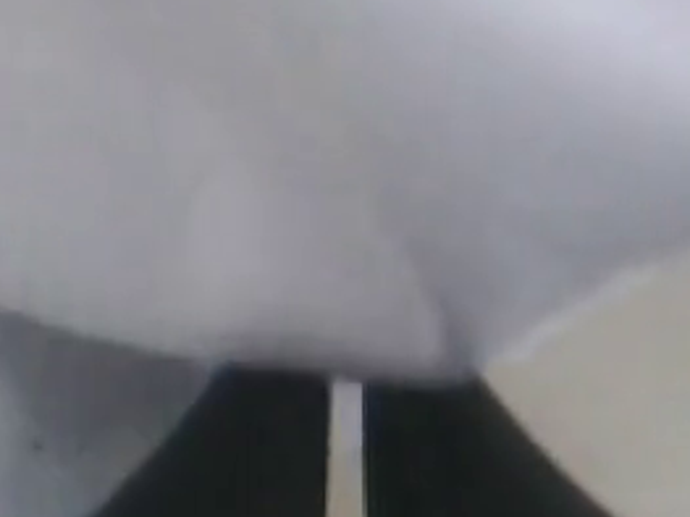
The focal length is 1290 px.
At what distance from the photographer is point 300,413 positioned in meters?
0.108

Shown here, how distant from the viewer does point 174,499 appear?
9.0 centimetres

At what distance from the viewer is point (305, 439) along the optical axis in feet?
0.342

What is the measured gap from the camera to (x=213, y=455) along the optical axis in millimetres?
98
